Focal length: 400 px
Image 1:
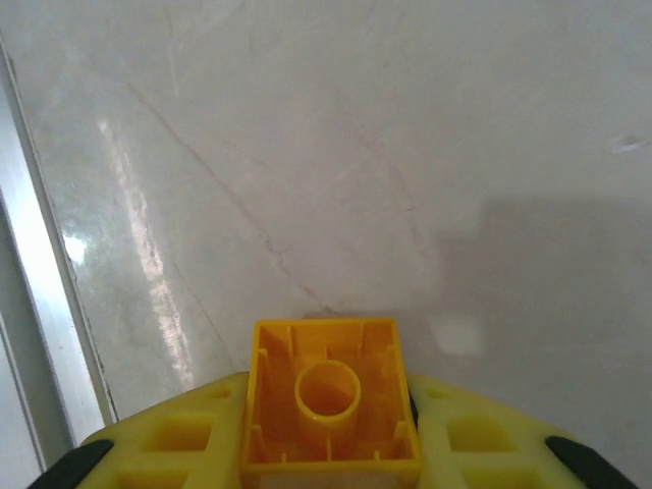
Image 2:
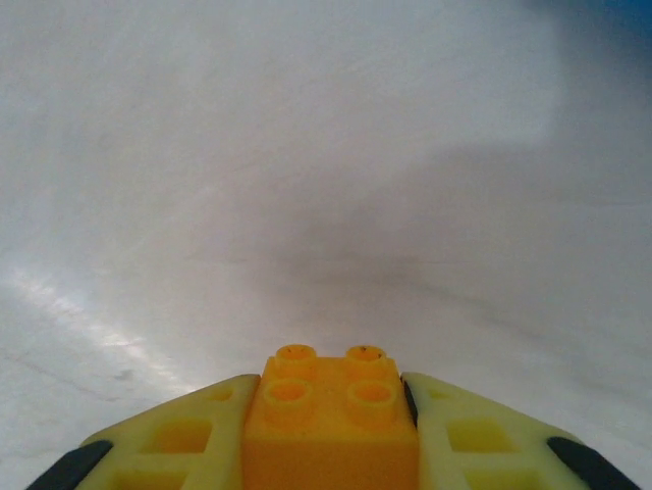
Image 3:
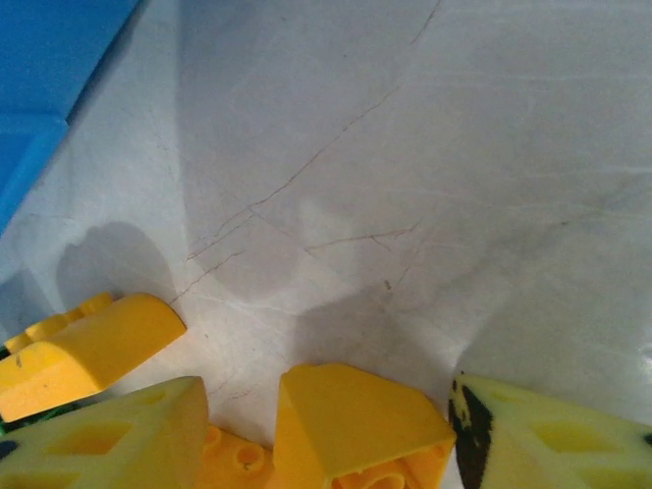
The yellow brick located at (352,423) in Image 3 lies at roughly 3 inches from the camera.
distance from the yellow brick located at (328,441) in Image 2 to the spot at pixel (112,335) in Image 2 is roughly 4 inches
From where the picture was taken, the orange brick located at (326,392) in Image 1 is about 3 inches away.
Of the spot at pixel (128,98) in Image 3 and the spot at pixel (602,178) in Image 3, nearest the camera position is the spot at pixel (602,178) in Image 3.
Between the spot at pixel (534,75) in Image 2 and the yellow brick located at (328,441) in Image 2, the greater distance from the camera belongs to the spot at pixel (534,75) in Image 2.
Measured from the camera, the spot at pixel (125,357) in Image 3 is 4 inches away.
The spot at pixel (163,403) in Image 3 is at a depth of 3 inches.
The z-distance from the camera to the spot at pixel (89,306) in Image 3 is 5 inches.
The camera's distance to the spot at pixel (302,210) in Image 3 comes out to 4 inches.
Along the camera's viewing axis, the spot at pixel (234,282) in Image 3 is 4 inches out.
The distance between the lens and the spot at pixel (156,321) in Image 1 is 4 inches.
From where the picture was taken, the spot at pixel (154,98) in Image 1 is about 4 inches away.
